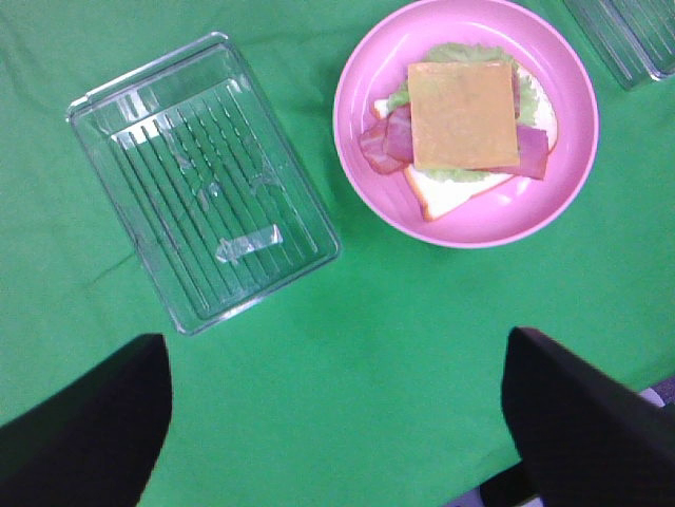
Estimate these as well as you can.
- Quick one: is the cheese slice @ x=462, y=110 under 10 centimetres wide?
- Yes.
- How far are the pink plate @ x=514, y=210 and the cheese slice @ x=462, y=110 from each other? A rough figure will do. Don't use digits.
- Nine centimetres.
